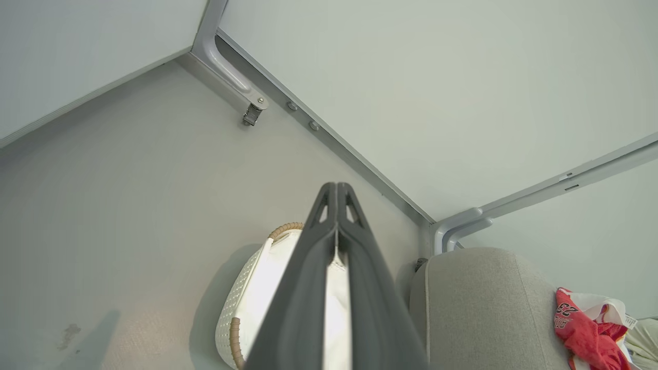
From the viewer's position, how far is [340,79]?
2.148 ft

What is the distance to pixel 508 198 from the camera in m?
0.772

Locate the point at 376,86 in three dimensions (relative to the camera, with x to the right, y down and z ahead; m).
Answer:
(0.119, -0.230, 0.643)

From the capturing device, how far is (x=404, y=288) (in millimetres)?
761

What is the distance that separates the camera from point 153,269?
0.398 meters

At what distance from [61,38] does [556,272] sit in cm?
145.4

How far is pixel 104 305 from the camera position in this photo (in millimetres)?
340

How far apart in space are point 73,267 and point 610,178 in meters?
1.177

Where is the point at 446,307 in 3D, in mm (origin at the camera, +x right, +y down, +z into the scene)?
(266, 301, 568)

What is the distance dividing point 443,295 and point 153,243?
619 mm

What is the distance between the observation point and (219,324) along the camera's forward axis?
0.366 meters

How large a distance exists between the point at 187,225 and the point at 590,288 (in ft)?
4.676

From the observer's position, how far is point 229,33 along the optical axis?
0.645 meters

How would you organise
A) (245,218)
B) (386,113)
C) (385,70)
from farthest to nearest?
(386,113)
(385,70)
(245,218)

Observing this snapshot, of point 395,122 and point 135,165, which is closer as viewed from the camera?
point 135,165

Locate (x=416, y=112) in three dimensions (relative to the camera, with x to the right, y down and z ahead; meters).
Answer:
(0.226, -0.169, 0.662)

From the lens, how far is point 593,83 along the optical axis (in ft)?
1.683

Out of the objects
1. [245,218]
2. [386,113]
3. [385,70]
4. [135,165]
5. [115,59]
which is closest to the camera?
[115,59]

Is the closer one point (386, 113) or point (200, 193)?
point (200, 193)

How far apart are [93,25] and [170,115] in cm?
25.1

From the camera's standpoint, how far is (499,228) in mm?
867

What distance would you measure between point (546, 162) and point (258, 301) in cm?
78.9

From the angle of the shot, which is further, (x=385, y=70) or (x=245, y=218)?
(x=385, y=70)
